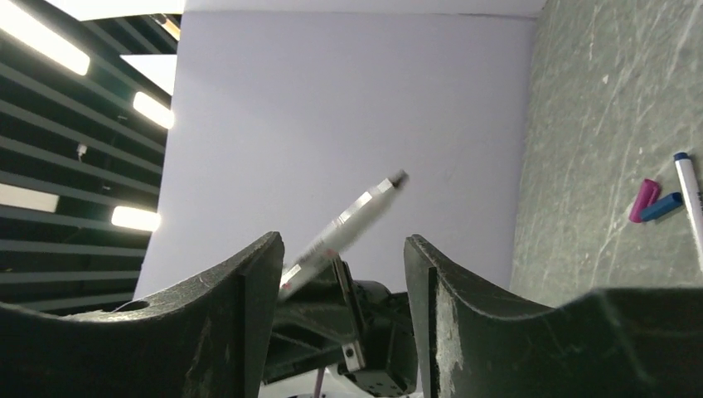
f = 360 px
If the wrist turned the camera away from the magenta pen cap near (650, 190), would it be turning right or left?

Left

Which side of the gripper, right or left, faces toward the magenta pen cap near (650, 190) in the camera image?

Right

One statement says the small blue pen cap near (670, 202) is right of the image centre; another says it is left. Which should be accepted, the second or the first?

The first

